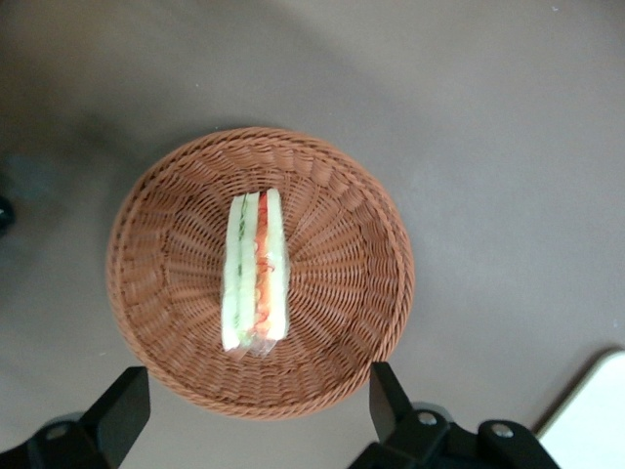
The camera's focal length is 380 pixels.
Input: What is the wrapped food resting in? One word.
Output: Basket
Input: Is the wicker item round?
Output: Yes, the wicker item is round.
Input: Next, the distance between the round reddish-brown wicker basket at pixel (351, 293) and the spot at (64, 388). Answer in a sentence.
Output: A string stretched from the round reddish-brown wicker basket at pixel (351, 293) to the spot at (64, 388) would measure 13.9in.
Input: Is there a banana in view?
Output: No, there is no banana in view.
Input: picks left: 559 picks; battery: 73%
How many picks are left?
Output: There are 559 picks left.
